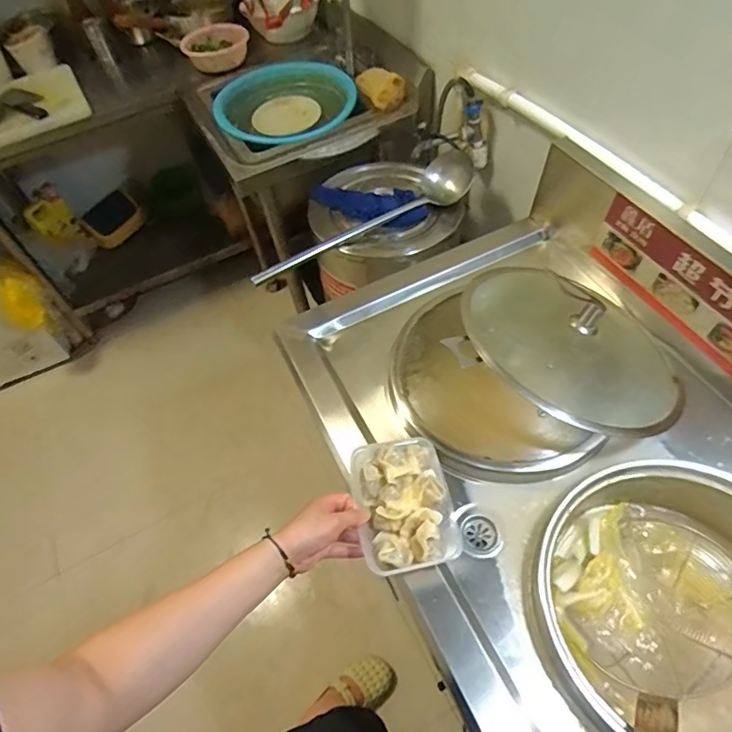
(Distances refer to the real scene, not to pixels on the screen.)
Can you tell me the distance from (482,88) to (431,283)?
0.429 metres

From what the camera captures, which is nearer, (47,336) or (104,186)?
(47,336)

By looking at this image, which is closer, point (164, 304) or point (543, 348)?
point (543, 348)

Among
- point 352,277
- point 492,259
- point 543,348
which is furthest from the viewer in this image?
point 352,277

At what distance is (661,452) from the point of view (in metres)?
0.671

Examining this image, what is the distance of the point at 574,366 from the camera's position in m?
0.641

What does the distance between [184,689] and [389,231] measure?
1178 mm

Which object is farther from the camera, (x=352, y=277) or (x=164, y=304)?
(x=164, y=304)

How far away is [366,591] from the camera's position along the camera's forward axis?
1323 mm

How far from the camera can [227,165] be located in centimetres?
111.8

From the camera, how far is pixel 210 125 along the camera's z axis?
1198 millimetres

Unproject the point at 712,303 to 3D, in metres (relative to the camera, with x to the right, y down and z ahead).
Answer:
(0.454, -0.082, 0.659)

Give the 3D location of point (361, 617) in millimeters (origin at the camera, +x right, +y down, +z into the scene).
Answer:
(-11, 650, 1307)

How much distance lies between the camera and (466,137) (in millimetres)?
1040

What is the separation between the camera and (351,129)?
1.157m

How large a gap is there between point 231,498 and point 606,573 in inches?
41.19

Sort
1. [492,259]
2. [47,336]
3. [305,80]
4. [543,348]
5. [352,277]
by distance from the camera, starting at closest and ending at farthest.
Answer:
[543,348] < [492,259] < [352,277] < [305,80] < [47,336]

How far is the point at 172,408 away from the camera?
1.582 metres

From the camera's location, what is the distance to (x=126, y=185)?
182.9 cm

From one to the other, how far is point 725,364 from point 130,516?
145.2cm

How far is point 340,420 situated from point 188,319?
85.6cm

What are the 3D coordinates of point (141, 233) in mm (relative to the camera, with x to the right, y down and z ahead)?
(-830, -491, 1894)

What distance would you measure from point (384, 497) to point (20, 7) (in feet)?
5.329
